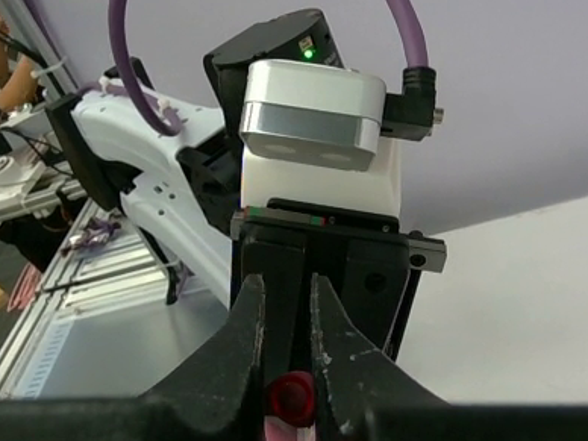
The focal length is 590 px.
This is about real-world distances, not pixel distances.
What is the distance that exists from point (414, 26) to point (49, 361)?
79.6cm

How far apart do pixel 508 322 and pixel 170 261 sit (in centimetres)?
47.8

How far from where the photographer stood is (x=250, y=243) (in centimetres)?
20.3

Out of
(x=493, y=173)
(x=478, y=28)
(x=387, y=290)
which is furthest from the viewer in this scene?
(x=493, y=173)

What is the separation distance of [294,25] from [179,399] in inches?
8.54

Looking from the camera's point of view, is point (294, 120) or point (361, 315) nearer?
point (294, 120)

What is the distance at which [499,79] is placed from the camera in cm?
69.6

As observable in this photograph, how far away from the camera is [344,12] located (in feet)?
2.162

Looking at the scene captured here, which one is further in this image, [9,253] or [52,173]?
[9,253]

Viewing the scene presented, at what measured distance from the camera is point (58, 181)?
1308 millimetres

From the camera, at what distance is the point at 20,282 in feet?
8.843

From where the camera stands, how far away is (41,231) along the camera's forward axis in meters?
1.466

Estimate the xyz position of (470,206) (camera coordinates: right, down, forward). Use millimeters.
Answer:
(241, -19, 805)

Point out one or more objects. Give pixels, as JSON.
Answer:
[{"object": "round red cap", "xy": [288, 399]}]

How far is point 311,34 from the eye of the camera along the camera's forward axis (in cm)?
25.5

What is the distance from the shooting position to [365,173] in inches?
8.25

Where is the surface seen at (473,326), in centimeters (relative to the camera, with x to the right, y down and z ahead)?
(19.1, 11.2, 62.8)

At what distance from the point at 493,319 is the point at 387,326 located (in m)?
0.462
